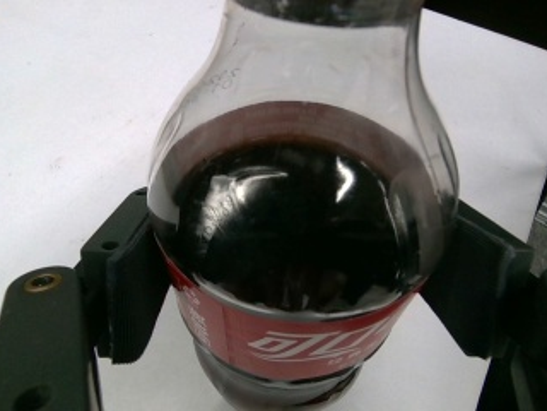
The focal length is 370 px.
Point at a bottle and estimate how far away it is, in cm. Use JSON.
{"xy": [303, 185], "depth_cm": 6.6}
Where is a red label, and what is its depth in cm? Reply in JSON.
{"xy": [282, 350], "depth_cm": 7.8}
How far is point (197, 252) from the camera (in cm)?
7.1
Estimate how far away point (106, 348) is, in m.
0.078
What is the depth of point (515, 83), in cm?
32.6
